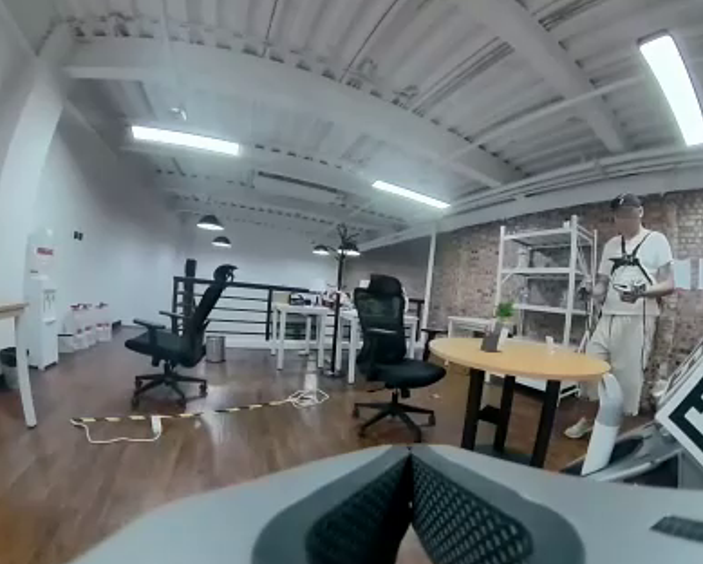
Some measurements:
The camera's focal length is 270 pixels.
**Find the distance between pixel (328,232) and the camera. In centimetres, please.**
744.8

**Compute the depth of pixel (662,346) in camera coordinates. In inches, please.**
70.1

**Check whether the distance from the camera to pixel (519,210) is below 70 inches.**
no

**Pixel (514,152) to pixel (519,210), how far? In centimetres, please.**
106.2

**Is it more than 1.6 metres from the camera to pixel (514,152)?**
yes

